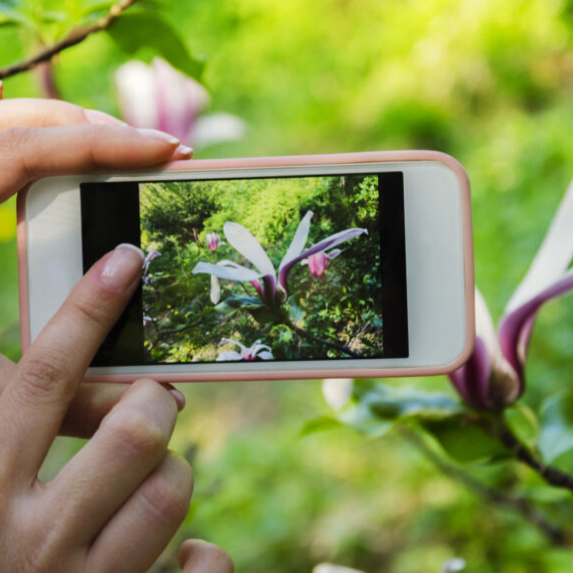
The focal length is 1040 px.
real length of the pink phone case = 124 mm
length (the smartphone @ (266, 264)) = 126 mm
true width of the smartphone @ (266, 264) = 62 mm
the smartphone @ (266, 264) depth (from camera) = 293 mm
